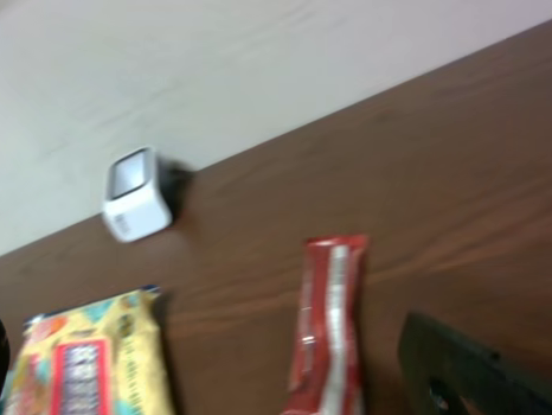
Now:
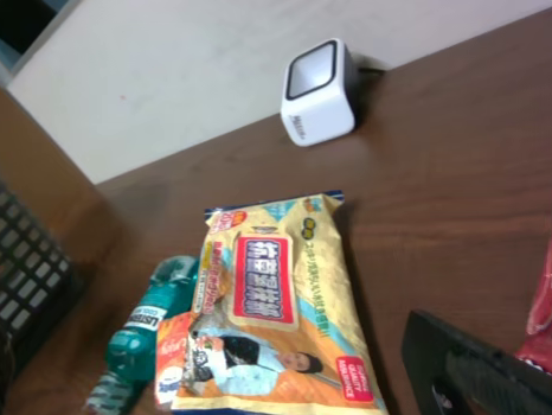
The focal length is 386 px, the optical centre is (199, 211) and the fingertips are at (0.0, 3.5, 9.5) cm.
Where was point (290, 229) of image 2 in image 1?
[109, 329]
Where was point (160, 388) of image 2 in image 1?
out of view
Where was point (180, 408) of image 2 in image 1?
out of view
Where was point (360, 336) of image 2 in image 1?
out of view
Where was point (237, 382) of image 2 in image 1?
out of view
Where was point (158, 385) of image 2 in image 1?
out of view
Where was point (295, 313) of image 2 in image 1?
out of view
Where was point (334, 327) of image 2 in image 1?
out of view
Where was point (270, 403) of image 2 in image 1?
out of view
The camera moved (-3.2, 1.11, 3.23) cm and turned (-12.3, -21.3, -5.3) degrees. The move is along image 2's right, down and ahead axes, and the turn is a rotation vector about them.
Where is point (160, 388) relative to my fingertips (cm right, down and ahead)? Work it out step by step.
In image 1: out of view, so can't triangulate
Estimated depth ≈ 30.6 cm
Right of the camera = (x - centre x) * depth / focal length = (160 - 199) * 30.6 / 386 = -3.1 cm
Down from the camera = (y - centre y) * depth / focal length = (388 - 211) * 30.6 / 386 = 14.0 cm
From the fingertips = (right, down, depth) - fingertips = (-3.1, 14.0, 30.6) - (0.0, 3.5, 9.5) = (-3.1, 10.5, 21.1) cm
Between the fingers? no
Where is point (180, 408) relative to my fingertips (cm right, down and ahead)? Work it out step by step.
In image 1: out of view, so can't triangulate
Estimated depth ≈ 24.6 cm
Right of the camera = (x - centre x) * depth / focal length = (180 - 199) * 24.6 / 386 = -1.2 cm
Down from the camera = (y - centre y) * depth / focal length = (408 - 211) * 24.6 / 386 = 12.6 cm
From the fingertips = (right, down, depth) - fingertips = (-1.2, 12.6, 24.6) - (0.0, 3.5, 9.5) = (-1.2, 9.1, 15.1) cm
Between the fingers? no
